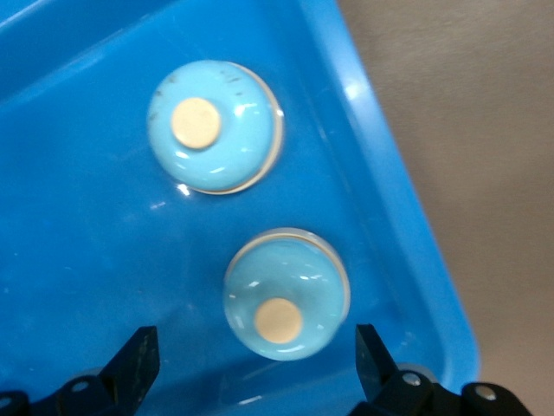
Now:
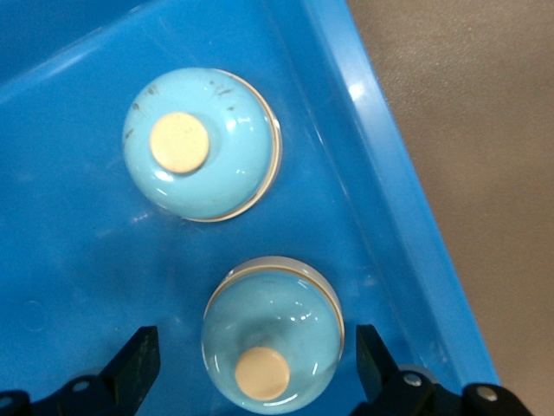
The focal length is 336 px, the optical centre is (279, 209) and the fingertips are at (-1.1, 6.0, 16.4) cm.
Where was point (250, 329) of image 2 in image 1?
[267, 285]
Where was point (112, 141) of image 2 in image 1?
[136, 127]
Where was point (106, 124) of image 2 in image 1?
[130, 112]
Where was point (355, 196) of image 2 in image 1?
[351, 178]
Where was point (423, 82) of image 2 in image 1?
[408, 70]
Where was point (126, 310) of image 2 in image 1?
[148, 290]
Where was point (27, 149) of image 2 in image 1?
[62, 136]
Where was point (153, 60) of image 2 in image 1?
[170, 55]
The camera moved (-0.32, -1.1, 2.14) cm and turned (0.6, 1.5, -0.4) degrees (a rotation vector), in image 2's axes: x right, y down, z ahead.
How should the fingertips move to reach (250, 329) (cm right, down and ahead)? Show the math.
In image 1: (267, 285)
Lens distortion: small
Corrected for the turn = (267, 285) rotated by (-0.6, -1.5, 0.4) degrees = (258, 289)
Parallax in y = 289 − 329 = -40 px
Pixels from centre = 289 − 209 = 80 px
Depth = (focal length × move down − pixels from centre × move ahead) ÷ parallax = (336 × (-1.1) − 80 × 2.14) ÷ (-40) = (-369.6 − 171.2) ÷ (-40) = -540.8 ÷ (-40) = 13.5 cm
Right of the camera = (x − centre x) × depth ÷ focal length = (250 − 279) × 13.5 ÷ 336 = -1.2 cm
Down from the camera = (y − centre y) × depth ÷ focal length = (329 − 209) × 13.5 ÷ 336 = 4.8 cm
From the fingertips = (right, down, depth) − fingertips = (-1.2, 4.8, 13.5) − (-1.1, 6.0, 16.4) = (-0.1, -1.2, -2.9) cm
Would the fingertips close on that exact spot? maybe
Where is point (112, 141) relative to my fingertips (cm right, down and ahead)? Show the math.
In image 1: (136, 127)
Lens distortion: small
Corrected for the turn = (136, 127) rotated by (-0.6, -1.5, 0.4) degrees = (126, 129)
Parallax in x = 126 − 112 = 14 px
Pixels from centre = 126 − 279 = -153 px
Depth = (focal length × move right − pixels from centre × move ahead) ÷ parallax = (336 × (-0.32) − (-153) × 2.14) ÷ 14 = (-107.52 − (-327.42)) ÷ 14 = 219.9 ÷ 14 = 15.7 cm
Right of the camera = (x − centre x) × depth ÷ focal length = (112 − 279) × 15.7 ÷ 336 = -7.8 cm
Down from the camera = (y − centre y) × depth ÷ focal length = (141 − 209) × 15.7 ÷ 336 = -3.2 cm
From the fingertips = (right, down, depth) − fingertips = (-7.8, -3.2, 15.7) − (-1.1, 6.0, 16.4) = (-6.7, -9.2, -0.7) cm
Would the fingertips close on that exact spot? no
